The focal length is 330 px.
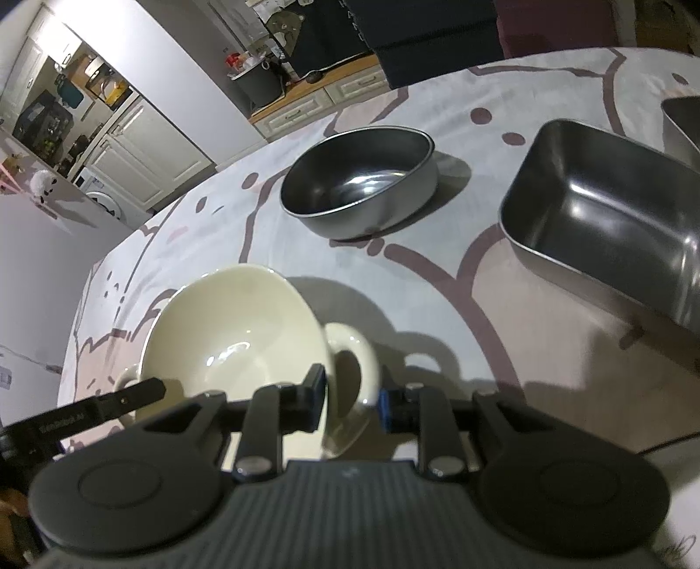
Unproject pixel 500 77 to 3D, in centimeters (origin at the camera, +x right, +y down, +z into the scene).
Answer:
(15.0, -22.0, 24.5)

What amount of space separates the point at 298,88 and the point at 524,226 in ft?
6.366

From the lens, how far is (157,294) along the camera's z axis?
34.9 centimetres

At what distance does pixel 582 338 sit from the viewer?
0.140 m

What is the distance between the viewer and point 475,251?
19.1 centimetres

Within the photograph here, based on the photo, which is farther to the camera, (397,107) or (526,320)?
(397,107)

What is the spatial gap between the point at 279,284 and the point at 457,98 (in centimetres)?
24.4

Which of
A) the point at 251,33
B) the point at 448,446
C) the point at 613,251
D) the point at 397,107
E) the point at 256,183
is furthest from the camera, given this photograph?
the point at 251,33

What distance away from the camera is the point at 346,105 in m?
1.695

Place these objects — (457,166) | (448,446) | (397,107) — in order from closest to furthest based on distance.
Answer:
(448,446) → (457,166) → (397,107)

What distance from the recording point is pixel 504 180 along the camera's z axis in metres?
0.201

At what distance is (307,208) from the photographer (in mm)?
241

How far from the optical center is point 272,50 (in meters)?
1.505

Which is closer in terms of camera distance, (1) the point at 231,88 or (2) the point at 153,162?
(1) the point at 231,88

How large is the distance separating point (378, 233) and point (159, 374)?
18.9 centimetres

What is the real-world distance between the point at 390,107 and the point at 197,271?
26.4 cm

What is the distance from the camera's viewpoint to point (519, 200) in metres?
0.150

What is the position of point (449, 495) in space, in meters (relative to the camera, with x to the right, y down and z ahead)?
(0.017, 0.035, 0.048)

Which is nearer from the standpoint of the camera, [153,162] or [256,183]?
[256,183]

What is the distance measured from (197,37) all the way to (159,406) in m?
2.131

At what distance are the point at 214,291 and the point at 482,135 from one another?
23.6cm

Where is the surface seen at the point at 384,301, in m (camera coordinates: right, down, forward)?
(0.021, 0.002, 0.206)

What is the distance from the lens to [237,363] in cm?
20.6
